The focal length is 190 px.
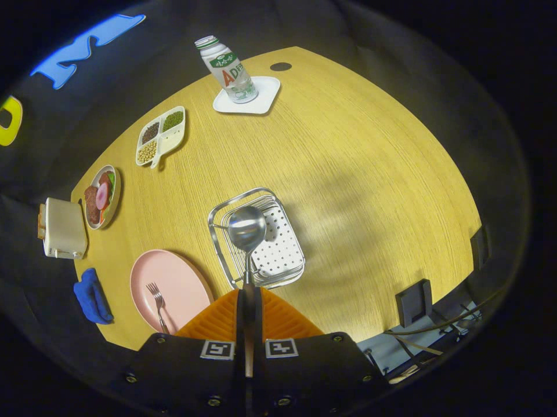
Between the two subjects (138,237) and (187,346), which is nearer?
(187,346)

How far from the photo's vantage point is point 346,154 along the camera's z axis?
0.896 ft

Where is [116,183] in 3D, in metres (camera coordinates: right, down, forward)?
(-0.388, -0.078, 0.335)

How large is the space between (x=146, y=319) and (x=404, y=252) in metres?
0.46

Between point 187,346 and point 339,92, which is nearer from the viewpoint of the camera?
point 187,346

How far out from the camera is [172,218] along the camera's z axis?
12.03 inches

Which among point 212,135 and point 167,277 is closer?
point 167,277

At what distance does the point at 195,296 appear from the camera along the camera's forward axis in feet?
0.82

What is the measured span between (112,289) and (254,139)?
530 mm

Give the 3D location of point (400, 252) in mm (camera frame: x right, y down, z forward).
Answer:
(174, 67, 220)

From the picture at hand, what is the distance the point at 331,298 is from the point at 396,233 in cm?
13.5

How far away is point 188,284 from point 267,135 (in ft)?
1.03

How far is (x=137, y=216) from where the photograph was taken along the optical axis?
32.7 cm

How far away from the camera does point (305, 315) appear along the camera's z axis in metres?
0.22

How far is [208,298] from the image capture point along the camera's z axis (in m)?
0.23

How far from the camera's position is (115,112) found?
355 mm

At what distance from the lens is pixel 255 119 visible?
1.066 feet

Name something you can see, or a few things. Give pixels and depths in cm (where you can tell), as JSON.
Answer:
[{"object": "plate", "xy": [177, 281], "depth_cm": 26.1}, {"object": "bench", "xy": [367, 191], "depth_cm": 25.3}, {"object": "wire cutlery holder", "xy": [280, 277]}, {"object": "white square coaster", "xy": [260, 98], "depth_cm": 33.4}]
